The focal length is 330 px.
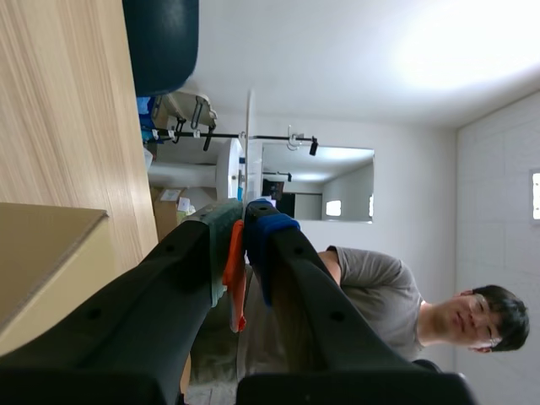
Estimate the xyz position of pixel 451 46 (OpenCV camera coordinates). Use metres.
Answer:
(0.807, -0.702, 1.488)

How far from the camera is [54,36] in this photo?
0.287m

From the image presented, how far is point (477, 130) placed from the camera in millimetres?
2247

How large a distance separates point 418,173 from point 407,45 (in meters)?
1.178

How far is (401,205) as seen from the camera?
2.467 metres

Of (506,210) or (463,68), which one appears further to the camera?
(506,210)

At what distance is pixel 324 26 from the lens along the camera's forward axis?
4.646ft

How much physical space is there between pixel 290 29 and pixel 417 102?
1043 millimetres

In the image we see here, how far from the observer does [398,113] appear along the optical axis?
2.273 meters

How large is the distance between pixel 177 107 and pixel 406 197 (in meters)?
1.745

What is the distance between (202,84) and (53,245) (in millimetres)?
2038

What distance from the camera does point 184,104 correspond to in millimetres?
2073

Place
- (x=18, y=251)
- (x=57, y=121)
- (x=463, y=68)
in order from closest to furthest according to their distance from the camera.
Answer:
1. (x=18, y=251)
2. (x=57, y=121)
3. (x=463, y=68)

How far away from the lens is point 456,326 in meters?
0.851

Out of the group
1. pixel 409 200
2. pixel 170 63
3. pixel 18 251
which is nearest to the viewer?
pixel 18 251

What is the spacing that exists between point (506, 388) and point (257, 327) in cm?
190.5

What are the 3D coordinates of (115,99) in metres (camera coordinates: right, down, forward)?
(-0.199, -0.126, 0.407)

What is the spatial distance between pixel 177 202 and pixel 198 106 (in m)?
0.630

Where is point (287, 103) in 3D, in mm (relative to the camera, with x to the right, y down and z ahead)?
(83, -657, 2232)

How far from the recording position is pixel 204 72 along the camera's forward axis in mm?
1878

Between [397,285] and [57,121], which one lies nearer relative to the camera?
[57,121]

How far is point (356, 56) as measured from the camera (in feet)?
5.335

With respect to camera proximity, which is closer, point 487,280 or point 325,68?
point 325,68
